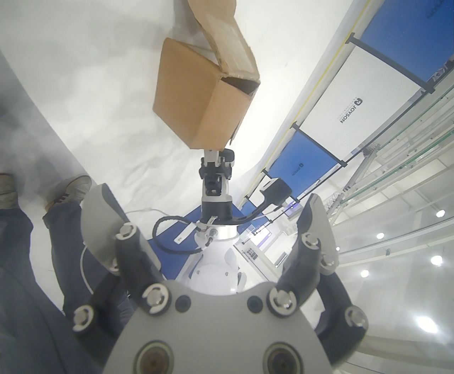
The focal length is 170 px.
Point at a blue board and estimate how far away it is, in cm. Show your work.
Position in the image: (302, 163)
Edge pixels: (282, 151), (317, 179)
Apparent size = sqrt((317 - 282)^2 + (179 - 151)^2) = 45 px
Real size: about 91.7 cm
Distance = focal length * real size / apparent size = 170 * 91.7 / 45 = 346.4 cm
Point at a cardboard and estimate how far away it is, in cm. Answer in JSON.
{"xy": [202, 99], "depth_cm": 16.0}
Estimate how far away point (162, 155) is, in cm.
29.3
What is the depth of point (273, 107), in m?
0.472
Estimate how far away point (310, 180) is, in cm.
346.3
